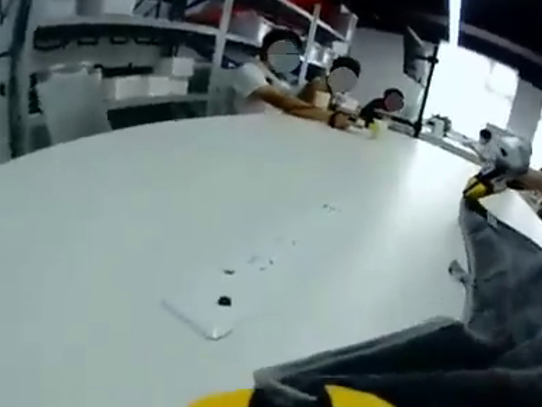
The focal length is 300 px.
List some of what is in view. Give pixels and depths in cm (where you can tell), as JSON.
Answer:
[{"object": "dark grey towel", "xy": [520, 367]}, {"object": "round white table", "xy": [71, 283], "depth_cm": 19.4}]

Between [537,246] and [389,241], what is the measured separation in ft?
1.33

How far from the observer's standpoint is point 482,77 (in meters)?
4.53

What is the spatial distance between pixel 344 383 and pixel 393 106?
401.6 cm

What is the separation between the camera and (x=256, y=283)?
0.766 feet

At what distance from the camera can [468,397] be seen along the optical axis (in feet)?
0.36

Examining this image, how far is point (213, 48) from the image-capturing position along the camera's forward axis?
9.333ft

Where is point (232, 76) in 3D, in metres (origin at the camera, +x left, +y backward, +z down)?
(0.215, -1.458, -0.682)

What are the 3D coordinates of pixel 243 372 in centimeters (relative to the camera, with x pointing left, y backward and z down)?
(1.9, -15.4, 9.9)

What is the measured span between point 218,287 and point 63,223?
0.21 m

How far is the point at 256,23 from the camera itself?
2597mm

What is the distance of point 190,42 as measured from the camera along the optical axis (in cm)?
263.9

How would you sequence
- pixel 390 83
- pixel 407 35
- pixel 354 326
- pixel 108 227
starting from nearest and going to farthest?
pixel 354 326, pixel 108 227, pixel 407 35, pixel 390 83

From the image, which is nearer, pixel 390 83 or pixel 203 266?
pixel 203 266

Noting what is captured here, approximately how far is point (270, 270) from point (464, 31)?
6537 millimetres

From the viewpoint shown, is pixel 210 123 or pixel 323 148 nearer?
pixel 323 148

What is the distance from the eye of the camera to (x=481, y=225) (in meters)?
0.42

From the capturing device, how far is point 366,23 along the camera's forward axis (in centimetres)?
526.9
